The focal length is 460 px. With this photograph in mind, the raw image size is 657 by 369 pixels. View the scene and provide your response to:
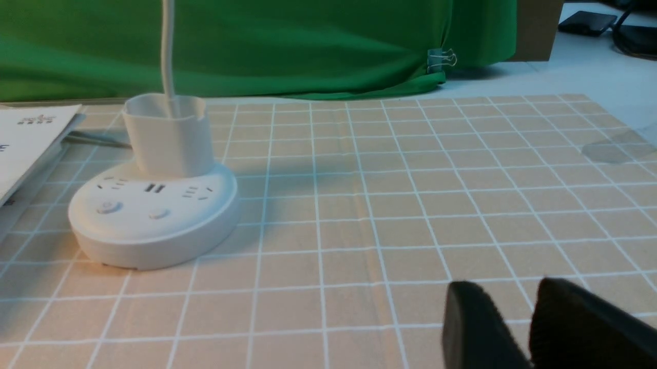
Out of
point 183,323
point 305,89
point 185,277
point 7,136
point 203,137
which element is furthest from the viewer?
point 305,89

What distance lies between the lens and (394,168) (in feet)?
1.588

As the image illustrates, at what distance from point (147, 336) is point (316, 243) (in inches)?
5.64

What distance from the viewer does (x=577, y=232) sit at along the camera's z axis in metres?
0.396

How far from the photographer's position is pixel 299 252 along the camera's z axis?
37.4cm

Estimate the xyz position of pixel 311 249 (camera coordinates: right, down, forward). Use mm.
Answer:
(-14, 49, 377)

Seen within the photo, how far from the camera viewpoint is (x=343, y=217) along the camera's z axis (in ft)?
1.355

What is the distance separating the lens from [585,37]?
88.6 cm

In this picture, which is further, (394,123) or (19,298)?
(394,123)

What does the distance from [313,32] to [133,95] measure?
0.840ft

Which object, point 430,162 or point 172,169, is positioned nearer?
point 172,169

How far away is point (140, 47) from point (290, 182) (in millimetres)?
301

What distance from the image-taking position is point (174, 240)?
351 millimetres

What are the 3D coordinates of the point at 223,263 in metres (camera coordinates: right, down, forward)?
(-0.082, 0.058, 0.362)

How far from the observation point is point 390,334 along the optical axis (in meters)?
0.306

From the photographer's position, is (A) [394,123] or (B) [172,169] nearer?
(B) [172,169]

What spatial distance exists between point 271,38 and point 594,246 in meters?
0.438

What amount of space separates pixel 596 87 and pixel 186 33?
1.887 feet

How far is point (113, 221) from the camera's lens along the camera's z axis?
1.167 feet

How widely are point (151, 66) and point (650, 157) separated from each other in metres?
0.605

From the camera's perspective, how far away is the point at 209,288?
340 mm

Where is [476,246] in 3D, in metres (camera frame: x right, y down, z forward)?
(0.120, 0.047, 0.380)

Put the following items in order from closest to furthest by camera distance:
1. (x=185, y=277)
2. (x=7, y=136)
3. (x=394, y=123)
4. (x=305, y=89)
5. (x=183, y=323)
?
(x=183, y=323) < (x=185, y=277) < (x=7, y=136) < (x=394, y=123) < (x=305, y=89)
